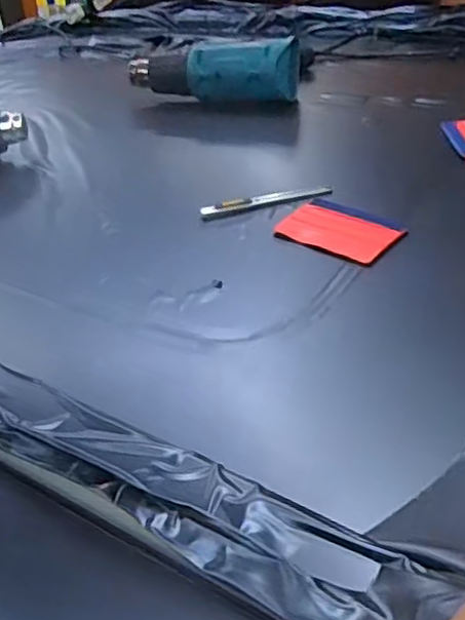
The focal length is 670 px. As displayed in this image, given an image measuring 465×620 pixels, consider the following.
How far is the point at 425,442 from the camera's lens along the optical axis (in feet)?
1.70

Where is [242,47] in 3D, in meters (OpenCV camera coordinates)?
(0.012, -0.343, 0.896)

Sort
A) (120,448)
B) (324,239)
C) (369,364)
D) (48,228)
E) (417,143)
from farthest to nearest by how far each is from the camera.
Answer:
(417,143) > (48,228) > (324,239) > (369,364) > (120,448)

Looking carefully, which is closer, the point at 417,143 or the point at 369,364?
the point at 369,364

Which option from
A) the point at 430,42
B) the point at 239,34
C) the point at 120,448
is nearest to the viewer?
the point at 120,448

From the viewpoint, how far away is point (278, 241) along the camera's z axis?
61.6 cm

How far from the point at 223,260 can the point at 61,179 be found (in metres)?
0.30

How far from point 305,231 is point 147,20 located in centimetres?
116.3

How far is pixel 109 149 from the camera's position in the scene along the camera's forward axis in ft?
2.86

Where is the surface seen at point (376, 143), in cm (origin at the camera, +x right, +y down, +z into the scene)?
(16.8, -19.6, 81.6)

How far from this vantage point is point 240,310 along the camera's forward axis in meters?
0.55

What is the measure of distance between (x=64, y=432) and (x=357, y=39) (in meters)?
1.09

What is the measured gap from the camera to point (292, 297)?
552 millimetres

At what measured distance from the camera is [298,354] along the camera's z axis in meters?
0.53

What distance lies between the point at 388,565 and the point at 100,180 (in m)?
0.58

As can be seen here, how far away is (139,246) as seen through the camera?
0.63 metres

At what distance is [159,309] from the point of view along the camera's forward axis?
0.55 metres

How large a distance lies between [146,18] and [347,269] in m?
1.23

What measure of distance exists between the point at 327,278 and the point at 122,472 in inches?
10.19

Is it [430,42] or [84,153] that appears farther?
[430,42]

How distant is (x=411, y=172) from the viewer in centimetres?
73.1

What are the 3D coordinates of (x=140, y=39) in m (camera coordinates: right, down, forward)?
(-0.193, -0.558, 1.399)

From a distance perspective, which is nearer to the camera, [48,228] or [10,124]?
[48,228]
